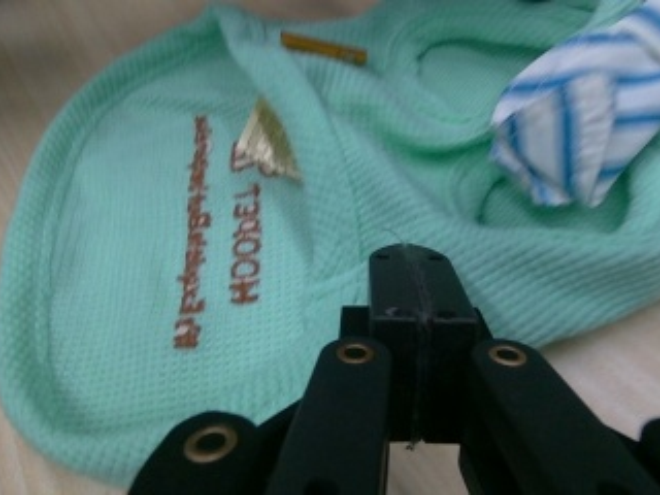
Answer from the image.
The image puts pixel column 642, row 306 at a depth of 9.9 centimetres.
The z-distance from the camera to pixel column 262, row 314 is 12.2 centimetres.
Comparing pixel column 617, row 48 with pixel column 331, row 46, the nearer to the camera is pixel column 617, row 48.
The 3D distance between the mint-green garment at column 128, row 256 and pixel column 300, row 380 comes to 8.9 centimetres.
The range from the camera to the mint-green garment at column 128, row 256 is 15.6 centimetres.
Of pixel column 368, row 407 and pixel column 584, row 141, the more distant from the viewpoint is pixel column 584, row 141.
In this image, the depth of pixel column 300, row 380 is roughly 9.6 centimetres.
